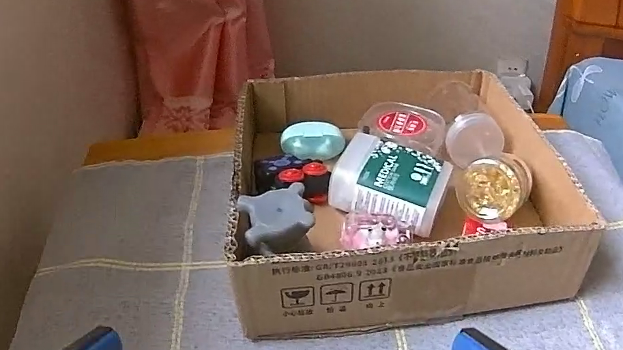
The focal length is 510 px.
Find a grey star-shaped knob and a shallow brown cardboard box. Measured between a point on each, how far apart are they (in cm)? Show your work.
Grey star-shaped knob: at (276, 225), depth ≈ 30.6 cm
Shallow brown cardboard box: at (419, 283), depth ≈ 31.2 cm
Gap in the image plane ≈ 9.7 cm
Depth gap = 31.2 − 30.6 = 0.6 cm
Total distance = √(gap in the image plane² + depth gap²) = √(9.7² + 0.6²) = 9.7 cm
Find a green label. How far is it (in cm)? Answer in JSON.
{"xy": [389, 181], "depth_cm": 36.9}
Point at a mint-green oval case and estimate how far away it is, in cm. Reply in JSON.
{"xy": [312, 140], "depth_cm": 46.2}
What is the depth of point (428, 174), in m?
0.374
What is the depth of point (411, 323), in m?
0.340
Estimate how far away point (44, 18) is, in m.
0.536
